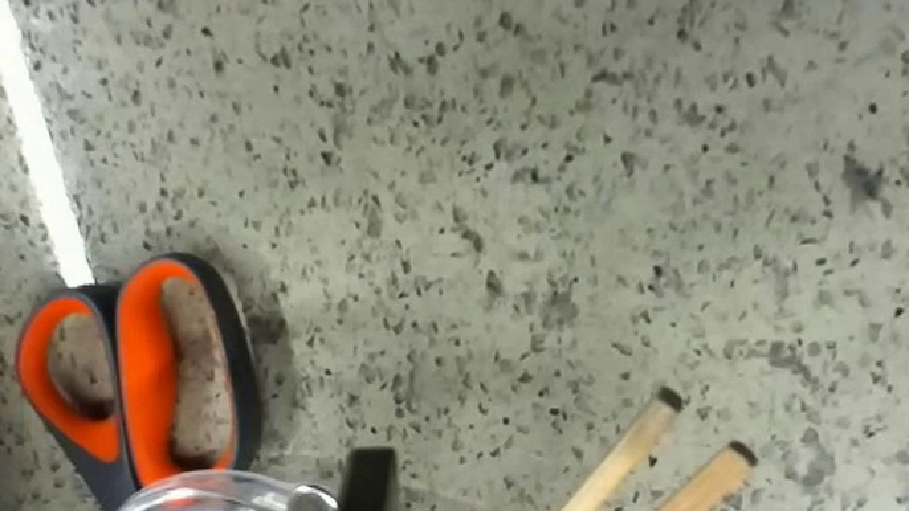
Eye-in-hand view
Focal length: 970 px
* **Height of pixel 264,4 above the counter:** 0 mm
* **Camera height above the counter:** 259 mm
